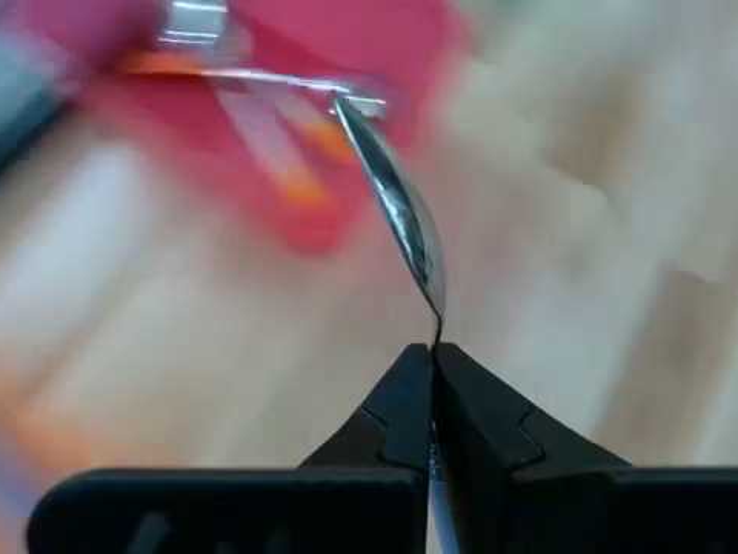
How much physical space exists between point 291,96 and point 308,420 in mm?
172

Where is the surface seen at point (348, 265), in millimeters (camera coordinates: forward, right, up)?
(246, -10, 6)

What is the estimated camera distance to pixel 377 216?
10.01 inches

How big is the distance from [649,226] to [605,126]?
0.203 ft

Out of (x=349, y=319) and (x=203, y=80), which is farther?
(x=203, y=80)

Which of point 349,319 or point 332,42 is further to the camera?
point 332,42

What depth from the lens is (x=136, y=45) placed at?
0.927ft

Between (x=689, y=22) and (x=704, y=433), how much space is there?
0.237 meters

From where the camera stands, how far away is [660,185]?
25.3 centimetres

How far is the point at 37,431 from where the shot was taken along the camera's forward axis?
224mm

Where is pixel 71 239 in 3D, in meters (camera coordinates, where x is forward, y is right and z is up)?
(0.256, -0.150, 0.019)

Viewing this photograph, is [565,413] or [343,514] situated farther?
[565,413]

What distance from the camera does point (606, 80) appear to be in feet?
0.908

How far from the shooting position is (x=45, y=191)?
0.266 meters

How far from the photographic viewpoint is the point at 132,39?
0.283m

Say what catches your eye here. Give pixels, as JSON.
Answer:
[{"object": "silver-bowled spoon", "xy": [409, 214]}]

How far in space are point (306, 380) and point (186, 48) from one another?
0.188 metres

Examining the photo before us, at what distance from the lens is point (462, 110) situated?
0.274m
